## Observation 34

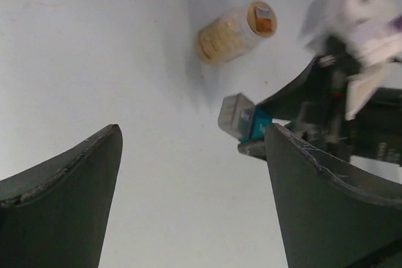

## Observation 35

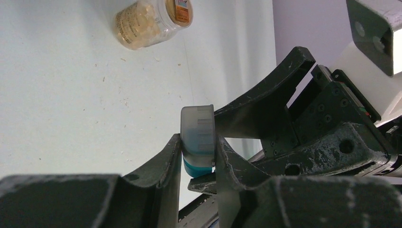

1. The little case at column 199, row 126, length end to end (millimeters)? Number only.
52
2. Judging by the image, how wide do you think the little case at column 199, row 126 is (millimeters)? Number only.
21
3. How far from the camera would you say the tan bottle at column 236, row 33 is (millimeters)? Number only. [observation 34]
310
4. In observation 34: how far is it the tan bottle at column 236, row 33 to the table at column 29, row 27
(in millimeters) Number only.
193
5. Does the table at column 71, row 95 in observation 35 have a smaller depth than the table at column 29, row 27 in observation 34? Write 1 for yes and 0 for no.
1
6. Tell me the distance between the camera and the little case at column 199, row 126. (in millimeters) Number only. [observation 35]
133
